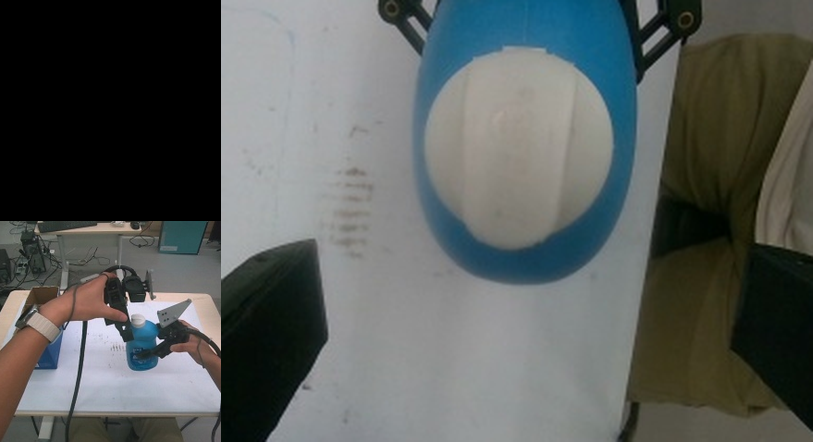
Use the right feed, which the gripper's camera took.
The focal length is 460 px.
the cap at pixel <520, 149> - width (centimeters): 3.2
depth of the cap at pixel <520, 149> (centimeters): 7.4
